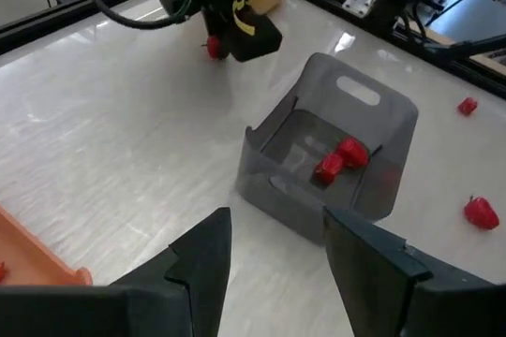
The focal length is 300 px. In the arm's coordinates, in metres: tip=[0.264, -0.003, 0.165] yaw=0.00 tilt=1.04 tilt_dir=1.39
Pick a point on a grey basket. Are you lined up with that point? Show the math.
Grey basket: pixel (318, 115)
Going straight down, the gripper lands at: (198, 323)
Gap right in the image ≈ 0.134 m
Gap up in the image ≈ 0.261 m
Image right, in the arm's axes = (cos(yaw), sin(yaw)) = (cos(0.00), sin(0.00)) = (1.000, 0.000)
Image up, in the arm's axes = (-sin(yaw), cos(yaw)) = (0.000, 1.000)
Move = gap right · image right + gap up · image up = 0.134 · (1.000, 0.000) + 0.261 · (0.000, 1.000) = (0.134, 0.261) m
New position = tip + move = (0.264, -0.003) + (0.134, 0.261) = (0.398, 0.258) m
Length of the move = √(0.134² + 0.261²) = 0.293 m
Lined up (within 0.02 m)? 0.293 ≥ 0.02, so no
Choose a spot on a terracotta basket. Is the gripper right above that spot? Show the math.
Terracotta basket: pixel (10, 246)
Going straight down, the gripper lands at: (198, 323)
Gap right in the image ≈ -0.149 m
Gap up in the image ≈ 0.044 m
Image right, in the arm's axes = (cos(yaw), sin(yaw)) = (cos(0.00), sin(0.00)) = (1.000, 0.000)
Image up, in the arm's axes = (-sin(yaw), cos(yaw)) = (0.000, 1.000)
Move = gap right · image right + gap up · image up = -0.149 · (1.000, 0.000) + 0.044 · (0.000, 1.000) = (-0.149, 0.044) m
New position = tip + move = (0.264, -0.003) + (-0.149, 0.044) = (0.115, 0.041) m
Length of the move = √((-0.149)² + 0.044²) = 0.155 m
Lined up (within 0.02 m)? 0.155 ≥ 0.02, so no
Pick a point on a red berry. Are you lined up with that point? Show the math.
Red berry: pixel (329, 168)
Going straight down, the gripper lands at: (198, 323)
Gap right in the image ≈ 0.126 m
Gap up in the image ≈ 0.160 m
Image right, in the arm's axes = (cos(yaw), sin(yaw)) = (cos(0.00), sin(0.00)) = (1.000, 0.000)
Image up, in the arm's axes = (-sin(yaw), cos(yaw)) = (0.000, 1.000)
Move = gap right · image right + gap up · image up = 0.126 · (1.000, 0.000) + 0.160 · (0.000, 1.000) = (0.126, 0.160) m
New position = tip + move = (0.264, -0.003) + (0.126, 0.160) = (0.390, 0.157) m
Length of the move = √(0.126² + 0.160²) = 0.204 m
Lined up (within 0.02 m)? 0.204 ≥ 0.02, so no
